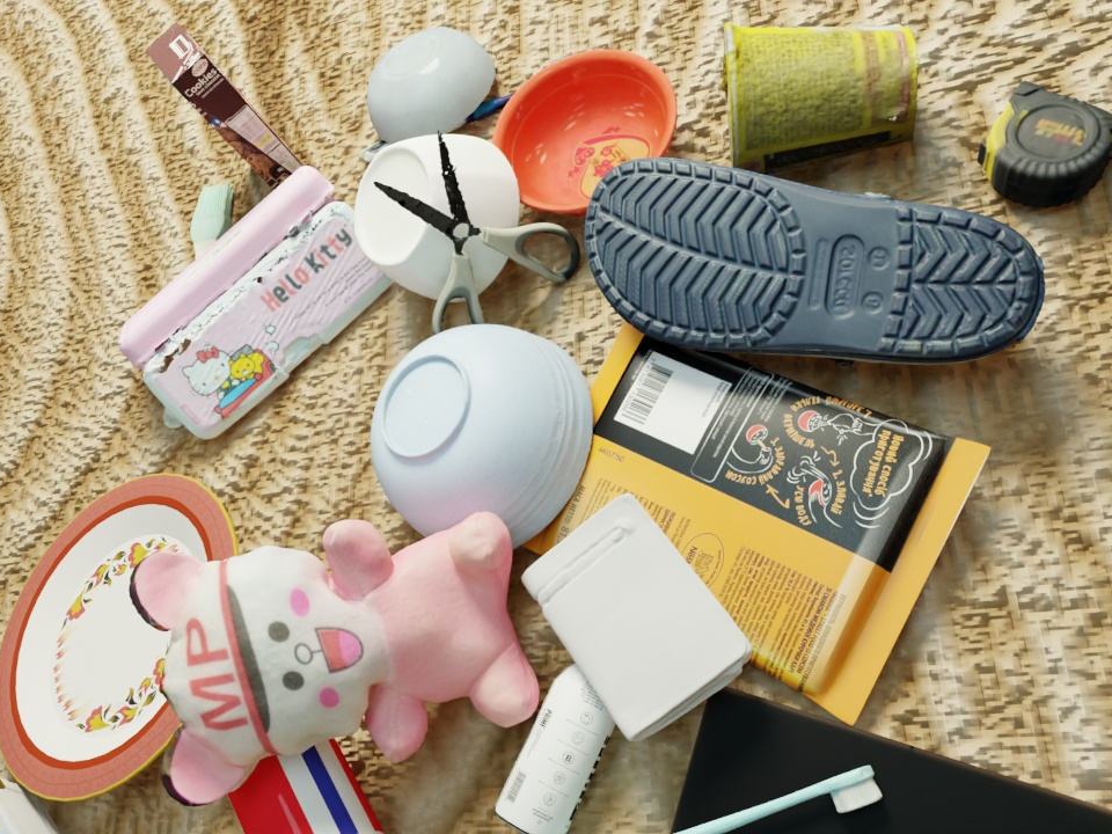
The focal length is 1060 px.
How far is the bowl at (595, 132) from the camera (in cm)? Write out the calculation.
Opposite edges: (521, 201), (672, 86)
Physical span ≈ 13.1 cm
Span in the image = √((672 − 521)² + (201 − 86)²) = 190 px
Distance = focal length × physical span / span in the image = 1060 × 13.1 / 190 = 73.1 cm
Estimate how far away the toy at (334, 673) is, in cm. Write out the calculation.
Opposite edges: (161, 686), (512, 621)
Physical span ≈ 19.9 cm
Span in the image = √((512 − 161)² + (686 − 621)²) = 357 px
Distance = focal length × physical span / span in the image = 1060 × 19.9 / 357 = 59.1 cm
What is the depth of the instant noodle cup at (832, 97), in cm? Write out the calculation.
Opposite edges: (727, 97), (917, 97)
Physical span ≈ 11.7 cm
Span in the image = 917 − 727 = 190 px
Distance = focal length × physical span / span in the image = 1060 × 11.7 / 190 = 65.3 cm
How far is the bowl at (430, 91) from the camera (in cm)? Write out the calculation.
Opposite edges: (368, 81), (494, 81)
Physical span ≈ 9.6 cm
Span in the image = 494 − 368 = 126 px
Distance = focal length × physical span / span in the image = 1060 × 9.6 / 126 = 80.8 cm
